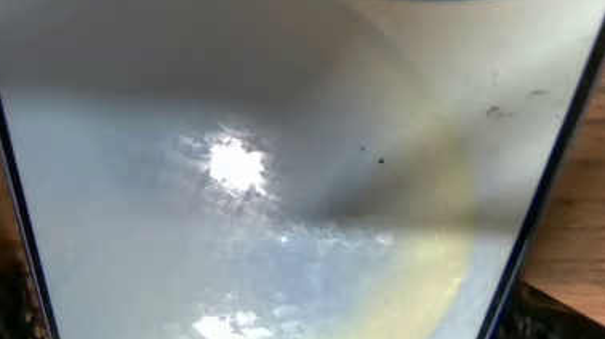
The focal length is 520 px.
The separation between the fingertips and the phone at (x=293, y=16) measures 5.6 centimetres.
